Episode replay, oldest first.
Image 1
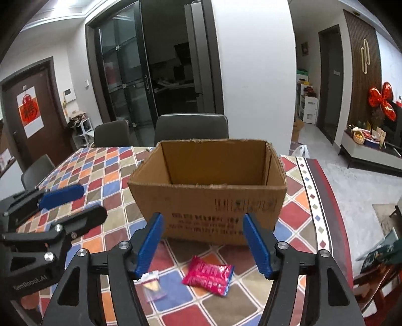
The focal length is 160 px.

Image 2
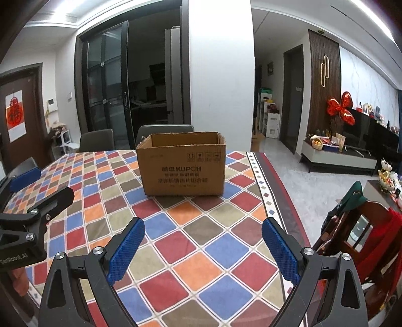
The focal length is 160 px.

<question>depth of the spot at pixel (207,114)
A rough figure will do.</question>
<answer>137cm</answer>
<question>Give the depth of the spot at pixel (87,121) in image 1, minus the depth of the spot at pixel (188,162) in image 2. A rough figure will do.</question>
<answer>124cm</answer>
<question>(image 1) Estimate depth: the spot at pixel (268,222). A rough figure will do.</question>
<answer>20cm</answer>
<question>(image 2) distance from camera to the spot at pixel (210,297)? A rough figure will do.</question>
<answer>20cm</answer>
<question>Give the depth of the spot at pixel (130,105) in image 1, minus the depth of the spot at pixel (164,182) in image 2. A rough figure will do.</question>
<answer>110cm</answer>
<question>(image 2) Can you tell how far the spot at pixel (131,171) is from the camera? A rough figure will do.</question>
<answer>58cm</answer>
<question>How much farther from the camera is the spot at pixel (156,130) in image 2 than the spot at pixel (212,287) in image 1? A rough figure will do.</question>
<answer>64cm</answer>
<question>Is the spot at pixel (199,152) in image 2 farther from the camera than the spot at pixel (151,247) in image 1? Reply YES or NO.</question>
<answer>YES</answer>
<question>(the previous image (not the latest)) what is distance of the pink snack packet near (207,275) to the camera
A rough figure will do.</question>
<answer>21cm</answer>
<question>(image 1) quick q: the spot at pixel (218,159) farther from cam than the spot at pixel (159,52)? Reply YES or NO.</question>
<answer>NO</answer>
